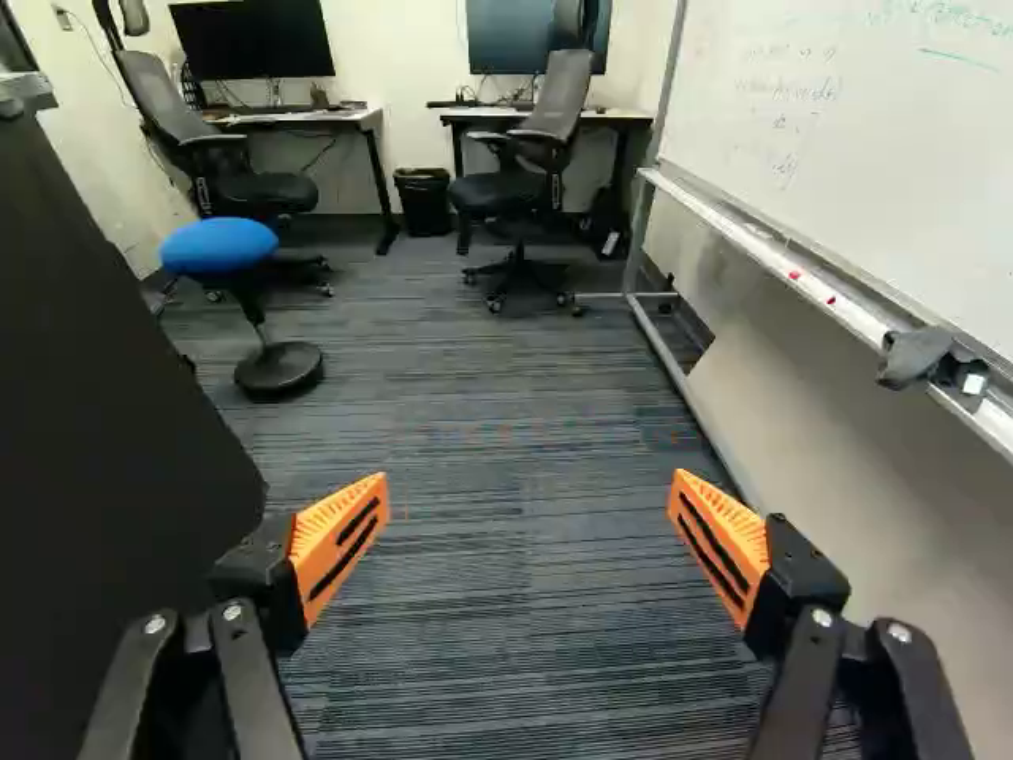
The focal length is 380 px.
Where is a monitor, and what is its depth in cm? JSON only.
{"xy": [247, 38], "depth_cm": 200.5}
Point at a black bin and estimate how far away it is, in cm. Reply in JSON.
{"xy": [420, 186], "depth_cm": 256.4}
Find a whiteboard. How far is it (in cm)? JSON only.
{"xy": [852, 119], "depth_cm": 66.5}
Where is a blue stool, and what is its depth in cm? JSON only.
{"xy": [219, 252], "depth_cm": 107.0}
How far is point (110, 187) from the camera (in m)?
1.809
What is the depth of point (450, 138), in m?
2.568
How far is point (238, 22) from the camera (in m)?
1.946
